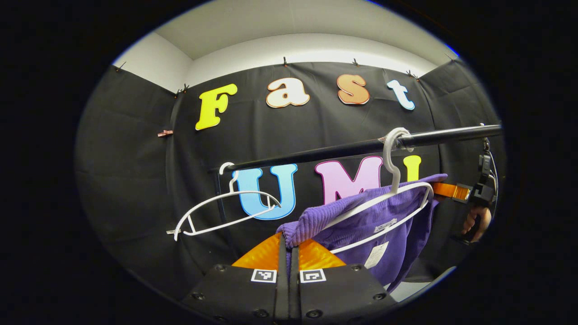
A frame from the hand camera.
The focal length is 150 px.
Question: What depth would a depth sensor at the camera report for the spot at (297, 112)? Use mm. A rough figure will do. Number only.
Answer: 675

Question: how far away is the garment from the camera in this shot
Use mm. A rough figure will do. Number only.
Answer: 157

Question: Pick the farther one: the rail near (343, 149) or the spot at (317, 268).
Answer: rail near (343, 149)

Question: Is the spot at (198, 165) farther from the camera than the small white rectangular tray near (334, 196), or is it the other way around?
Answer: Can't see any small white rectangular tray

Question: please estimate depth for the spot at (309, 78)
Use mm. A rough figure will do. Number only.
Answer: 678

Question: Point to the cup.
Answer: Not in frame

